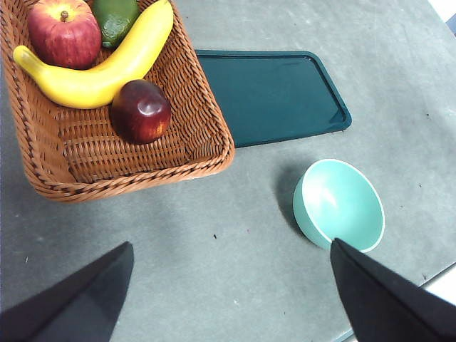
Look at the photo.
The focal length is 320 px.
Query: What left/right and up/down correction puts the red apple at (x=65, y=32) dead ahead of the jaws? No need to be exact. Write numbers in words.
Result: Seven inches left; three inches up
Query: Robot, how far up or down in your own frame do you need to shift to line up with the green fruit at (x=117, y=16)? No need to be exact. Write numbers in words.
Result: Four inches up
Query: Report the depth value at the plum at (x=140, y=110). No need to be exact. Write numbers in words.
Result: Thirteen inches
Query: Where does the yellow banana at (x=107, y=68) sit relative to the end effector, in its frame, along all three axes? No need to be exact. Write numbers in words.
Result: Five inches left; two inches up; ten inches forward
Query: Alignment to the plum at (x=140, y=110), two components please: lateral and vertical. No need to be exact. Write numbers in words.
Result: Four inches left; one inch up
Query: Is the gap between the fingertips and the wicker basket at (x=208, y=121) smaller than 5 inches? Yes or no?
Result: No
